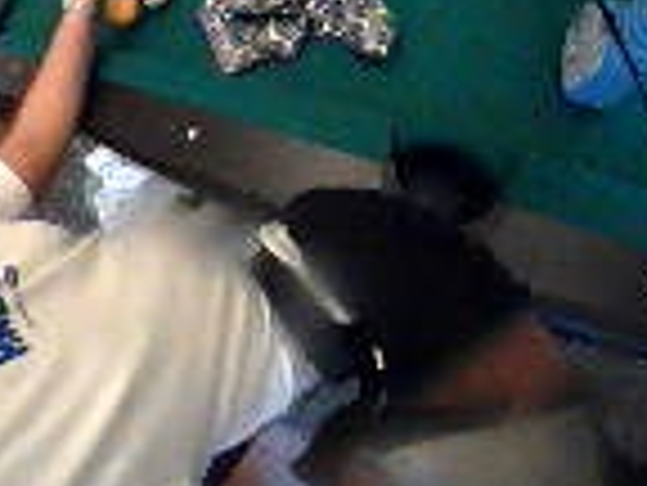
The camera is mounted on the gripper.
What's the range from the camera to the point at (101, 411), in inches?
9.9 in
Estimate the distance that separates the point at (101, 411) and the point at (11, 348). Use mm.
93 mm
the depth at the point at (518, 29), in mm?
318 mm
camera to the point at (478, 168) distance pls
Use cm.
35.2 cm
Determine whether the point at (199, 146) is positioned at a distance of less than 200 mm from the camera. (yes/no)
No
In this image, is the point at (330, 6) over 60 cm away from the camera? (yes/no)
No
